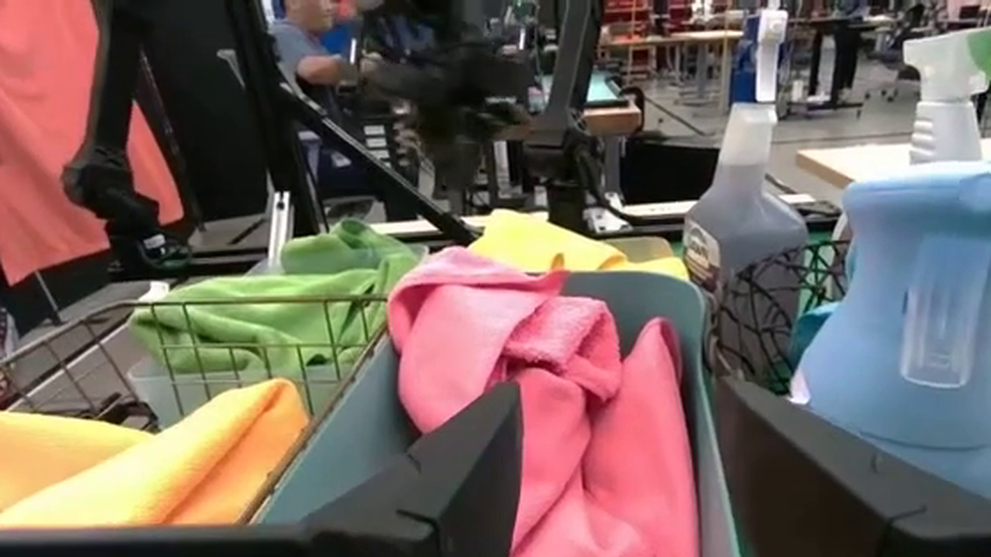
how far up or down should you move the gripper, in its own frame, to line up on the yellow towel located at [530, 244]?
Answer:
down: 6.5 centimeters
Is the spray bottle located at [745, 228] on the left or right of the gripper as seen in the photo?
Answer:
right
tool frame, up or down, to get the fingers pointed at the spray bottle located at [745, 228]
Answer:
down
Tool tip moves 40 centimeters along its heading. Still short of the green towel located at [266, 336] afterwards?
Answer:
no
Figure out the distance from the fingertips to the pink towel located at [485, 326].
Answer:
20.8 centimeters
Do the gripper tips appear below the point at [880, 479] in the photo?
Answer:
no
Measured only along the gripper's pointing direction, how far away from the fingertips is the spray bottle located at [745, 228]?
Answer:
35.6 centimeters
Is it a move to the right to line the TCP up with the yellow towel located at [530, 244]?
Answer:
no
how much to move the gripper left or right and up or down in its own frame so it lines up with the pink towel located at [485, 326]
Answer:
left: 5.1 centimeters / down: 5.6 centimeters
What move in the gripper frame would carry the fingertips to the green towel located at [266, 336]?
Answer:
left: 21.9 centimeters / down: 9.7 centimeters / forward: 27.9 centimeters
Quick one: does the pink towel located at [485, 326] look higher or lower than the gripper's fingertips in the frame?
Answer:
higher
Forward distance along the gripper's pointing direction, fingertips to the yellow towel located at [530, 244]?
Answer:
42.3 centimeters
